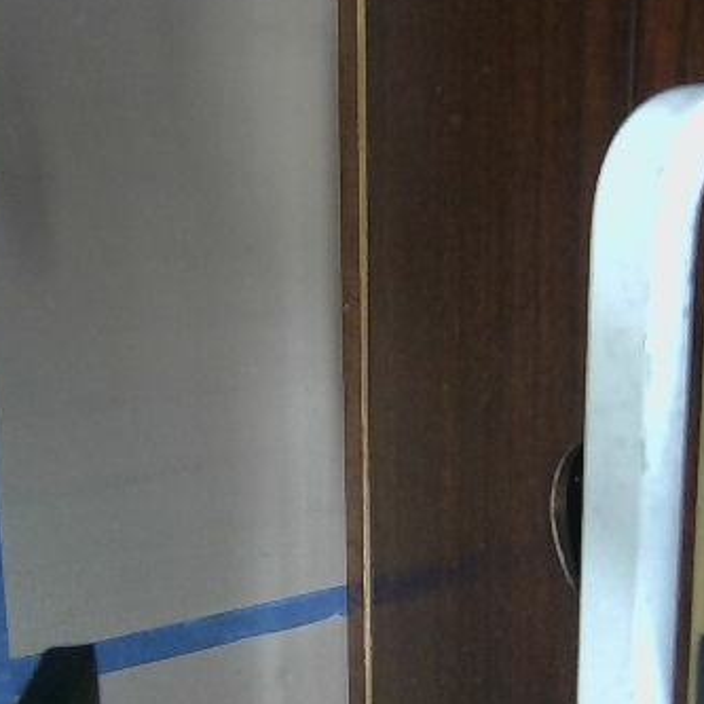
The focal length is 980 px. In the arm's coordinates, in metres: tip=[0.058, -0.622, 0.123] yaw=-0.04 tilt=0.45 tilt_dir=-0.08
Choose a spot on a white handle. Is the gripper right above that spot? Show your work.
White handle: pixel (669, 146)
Where the gripper would land: (168, 472)
Error right in the picture ~ 0.022 m
Error up in the picture ~ 0.081 m
Picture right, in the arm's axes = (cos(yaw), sin(yaw)) = (cos(-0.04), sin(-0.04)) = (0.999, -0.040)
Picture up, in the arm's axes = (-sin(yaw), cos(yaw)) = (0.040, 0.999)
Move = error right * picture right + error up * picture up = 0.022 * (0.999, -0.040) + 0.081 * (0.040, 0.999) = (0.025, 0.080) m
New position = tip + move = (0.058, -0.622) + (0.025, 0.080) = (0.083, -0.542) m
Distance to move = sqrt(0.025**2 + 0.080**2) = 0.084 m
Lined up (within 0.02 m)? 0.084 >= 0.02, so no
